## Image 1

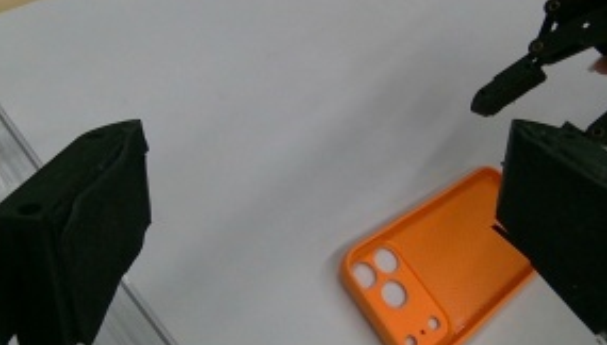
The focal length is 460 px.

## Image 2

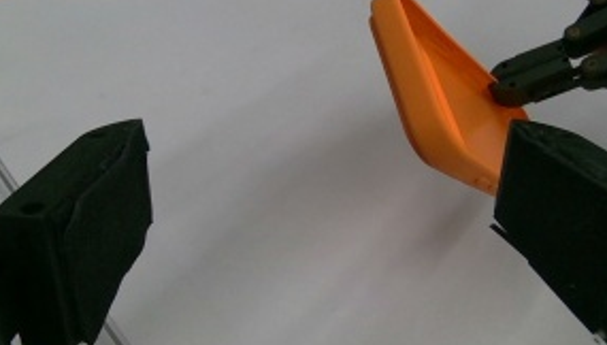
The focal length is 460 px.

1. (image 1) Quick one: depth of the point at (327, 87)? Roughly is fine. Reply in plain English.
The scene depth at the point at (327, 87) is 35 centimeters.
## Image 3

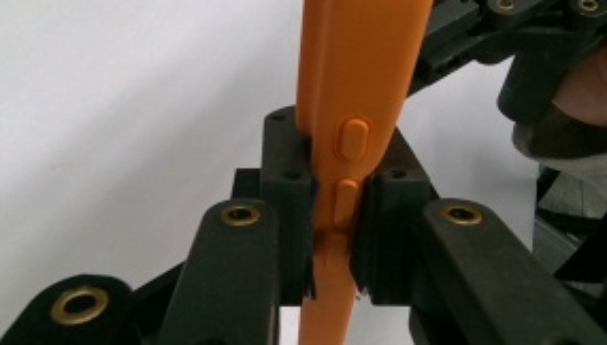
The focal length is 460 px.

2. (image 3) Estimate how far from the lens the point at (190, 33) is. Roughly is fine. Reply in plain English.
The camera sees the point at (190, 33) at a depth of 30 centimeters.
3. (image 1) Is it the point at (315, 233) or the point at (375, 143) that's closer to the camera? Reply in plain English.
Of the two, the point at (315, 233) and the point at (375, 143), the one nearest the camera is the point at (315, 233).
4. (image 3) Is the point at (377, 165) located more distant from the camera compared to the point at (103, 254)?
No
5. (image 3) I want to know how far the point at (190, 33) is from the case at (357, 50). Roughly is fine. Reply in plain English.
The estimated distance from the case at (357, 50) to the point at (190, 33) is 26 centimeters.
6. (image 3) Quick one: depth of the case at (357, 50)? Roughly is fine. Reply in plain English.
From the lens, the case at (357, 50) is about 7 centimeters away.
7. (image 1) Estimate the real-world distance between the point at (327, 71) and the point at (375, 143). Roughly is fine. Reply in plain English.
The 3D distance between the point at (327, 71) and the point at (375, 143) comes to 7 centimeters.
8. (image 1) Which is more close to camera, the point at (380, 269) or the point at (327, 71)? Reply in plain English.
Comparing the point at (380, 269) and the point at (327, 71), the smaller distance from the camera belongs to the point at (380, 269).
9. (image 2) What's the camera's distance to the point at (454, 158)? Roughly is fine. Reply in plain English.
Relative to the camera, the point at (454, 158) sits at a depth of 15 centimeters.
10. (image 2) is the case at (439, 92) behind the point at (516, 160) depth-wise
Yes
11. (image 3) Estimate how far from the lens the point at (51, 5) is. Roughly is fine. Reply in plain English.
The z-distance from the camera to the point at (51, 5) is 27 centimeters.
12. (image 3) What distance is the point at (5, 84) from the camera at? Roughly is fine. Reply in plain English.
The scene depth at the point at (5, 84) is 23 centimeters.
